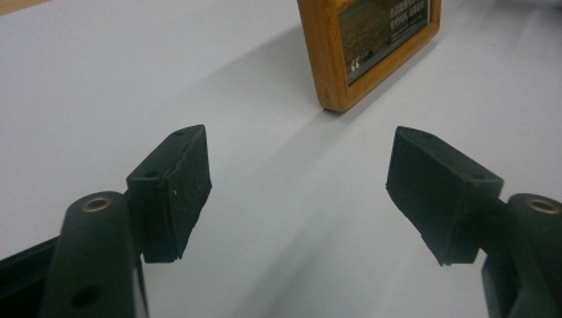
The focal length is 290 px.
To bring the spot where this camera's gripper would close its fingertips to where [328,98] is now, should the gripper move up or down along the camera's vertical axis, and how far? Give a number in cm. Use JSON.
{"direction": "up", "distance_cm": 3.9}

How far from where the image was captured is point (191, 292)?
0.135 meters

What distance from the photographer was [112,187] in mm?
168

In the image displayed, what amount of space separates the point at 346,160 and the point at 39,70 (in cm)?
25.4

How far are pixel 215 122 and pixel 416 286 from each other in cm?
15.9

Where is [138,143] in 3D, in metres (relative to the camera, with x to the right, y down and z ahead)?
(-0.094, -0.010, 0.190)

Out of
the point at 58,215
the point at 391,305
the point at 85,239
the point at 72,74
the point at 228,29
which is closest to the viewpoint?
the point at 85,239

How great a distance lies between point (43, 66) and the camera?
0.235m

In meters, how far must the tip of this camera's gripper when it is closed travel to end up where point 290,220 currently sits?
0.066

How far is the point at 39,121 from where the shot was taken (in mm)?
198

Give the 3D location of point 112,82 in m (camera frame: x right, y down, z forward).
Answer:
(-0.134, -0.061, 0.227)

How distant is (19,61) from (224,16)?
0.184 m

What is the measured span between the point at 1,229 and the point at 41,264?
0.410 feet

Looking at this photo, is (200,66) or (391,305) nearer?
(391,305)

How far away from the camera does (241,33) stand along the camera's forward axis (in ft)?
0.923

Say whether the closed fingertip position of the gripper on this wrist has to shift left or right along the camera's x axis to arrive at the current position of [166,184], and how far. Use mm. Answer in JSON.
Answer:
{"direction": "left", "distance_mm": 34}

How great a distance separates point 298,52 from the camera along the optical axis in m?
0.267

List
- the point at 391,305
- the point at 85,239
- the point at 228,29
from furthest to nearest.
the point at 228,29, the point at 391,305, the point at 85,239

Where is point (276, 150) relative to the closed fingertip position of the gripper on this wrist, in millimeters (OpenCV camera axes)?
(-8, -1, 85)

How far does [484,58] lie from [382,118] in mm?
154

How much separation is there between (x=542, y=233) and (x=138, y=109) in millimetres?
225

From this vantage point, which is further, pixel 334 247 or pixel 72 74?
pixel 72 74

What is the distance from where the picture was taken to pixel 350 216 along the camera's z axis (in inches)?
6.48

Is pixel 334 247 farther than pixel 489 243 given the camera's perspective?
Yes

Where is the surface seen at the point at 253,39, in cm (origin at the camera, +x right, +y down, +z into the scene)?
(-2.6, -11.6, 27.7)

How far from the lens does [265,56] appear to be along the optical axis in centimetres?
26.0

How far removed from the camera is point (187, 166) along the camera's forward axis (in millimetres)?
86
